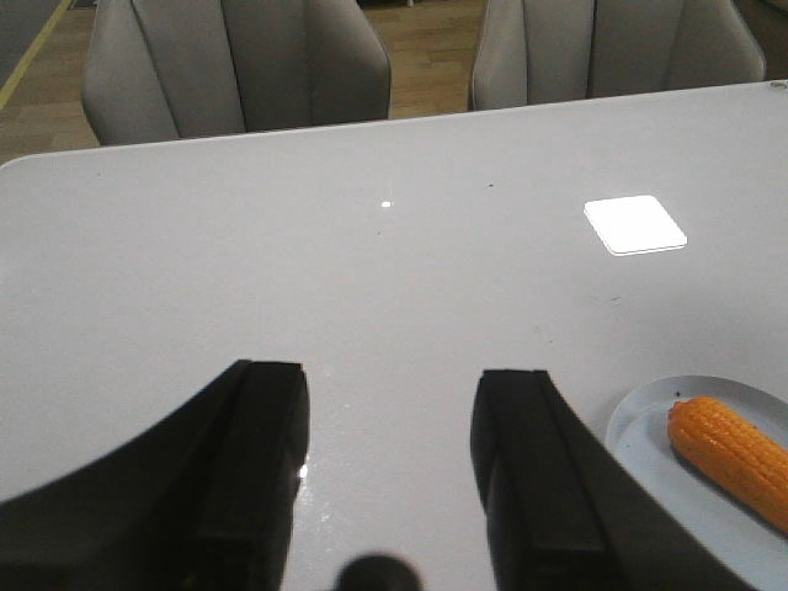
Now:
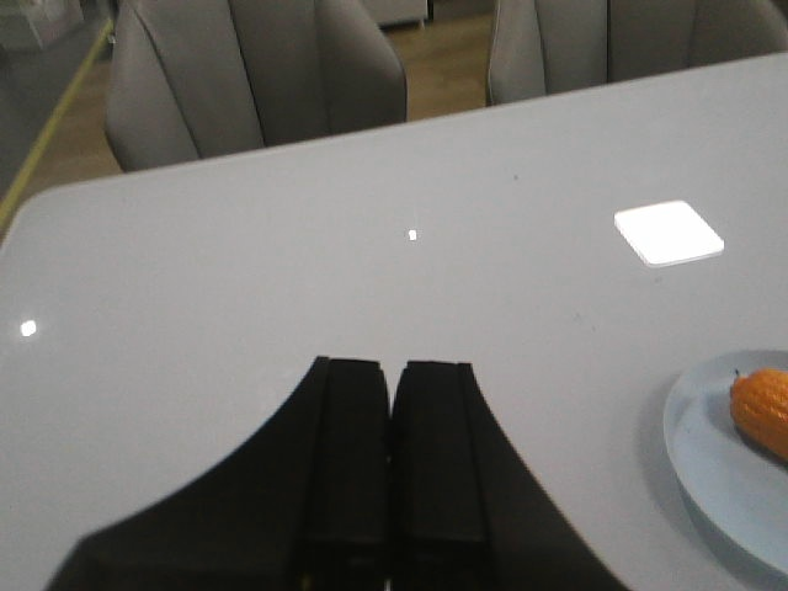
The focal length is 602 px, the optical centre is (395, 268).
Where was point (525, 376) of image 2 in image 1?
hidden
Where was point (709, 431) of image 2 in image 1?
[647, 449]
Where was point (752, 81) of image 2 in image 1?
[723, 107]
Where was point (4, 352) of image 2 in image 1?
out of view
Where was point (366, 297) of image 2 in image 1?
[338, 295]
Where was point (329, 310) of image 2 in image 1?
[301, 306]
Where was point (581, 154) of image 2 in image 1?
[555, 167]
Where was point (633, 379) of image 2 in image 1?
[583, 394]
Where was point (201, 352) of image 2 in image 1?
[172, 339]
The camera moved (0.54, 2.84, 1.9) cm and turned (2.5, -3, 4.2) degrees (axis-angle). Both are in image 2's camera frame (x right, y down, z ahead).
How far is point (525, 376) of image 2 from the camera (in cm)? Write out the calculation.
Same point in image 1: hidden, so can't triangulate
Estimated depth: about 49.4 cm
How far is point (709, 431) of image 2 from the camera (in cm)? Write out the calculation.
Same point in image 1: (647, 449)
Lens distortion: small
With the camera's turn undone = (647, 449) rotated by (-2.5, 3, -4.2) degrees = (703, 462)
Parallax in y = 462 - 431 = 31 px
Pixels from centre = 462 - 268 = 194 px
Depth = (focal length * move down - pixels from centre * move ahead) / parallax = (602 * 2.84 - 194 * 1.9) / 31 = (1709.68 - 368.6) / 31 = 1341.08 / 31 = 43.3 cm
